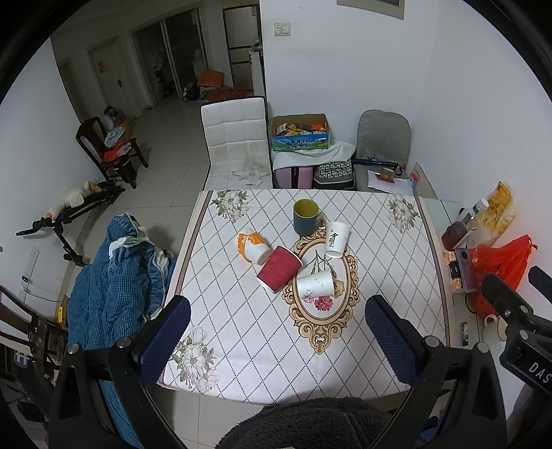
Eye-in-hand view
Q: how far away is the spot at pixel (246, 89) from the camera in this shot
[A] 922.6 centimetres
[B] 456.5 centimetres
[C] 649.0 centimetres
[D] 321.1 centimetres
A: [D]
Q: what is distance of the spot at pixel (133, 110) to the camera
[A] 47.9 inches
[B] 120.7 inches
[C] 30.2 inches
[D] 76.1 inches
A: [B]
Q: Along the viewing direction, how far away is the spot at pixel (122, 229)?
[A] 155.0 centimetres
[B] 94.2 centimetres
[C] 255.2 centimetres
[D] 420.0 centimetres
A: [B]
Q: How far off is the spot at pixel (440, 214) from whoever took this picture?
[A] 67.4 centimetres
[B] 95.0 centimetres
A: [A]
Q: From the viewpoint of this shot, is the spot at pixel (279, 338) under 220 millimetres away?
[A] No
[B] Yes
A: [A]
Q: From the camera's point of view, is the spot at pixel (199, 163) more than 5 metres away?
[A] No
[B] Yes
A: [A]
